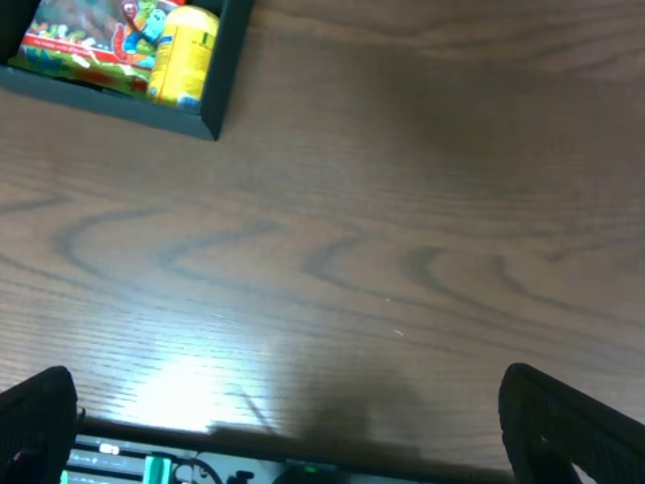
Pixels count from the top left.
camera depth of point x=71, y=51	36.2 cm
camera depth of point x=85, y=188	39.0 cm
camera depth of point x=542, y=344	43.1 cm
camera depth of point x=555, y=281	43.3 cm
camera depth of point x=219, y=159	40.3 cm
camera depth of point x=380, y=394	41.4 cm
